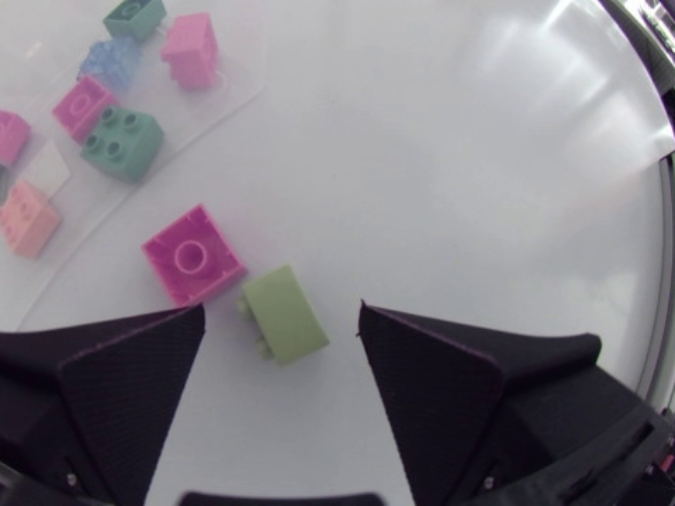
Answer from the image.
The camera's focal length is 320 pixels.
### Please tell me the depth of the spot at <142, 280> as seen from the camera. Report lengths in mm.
128

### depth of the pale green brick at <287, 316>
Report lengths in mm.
104

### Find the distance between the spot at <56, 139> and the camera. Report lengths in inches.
5.1

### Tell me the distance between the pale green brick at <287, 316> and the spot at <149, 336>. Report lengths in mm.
48

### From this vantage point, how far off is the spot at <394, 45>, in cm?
17.3

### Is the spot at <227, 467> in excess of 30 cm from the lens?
no

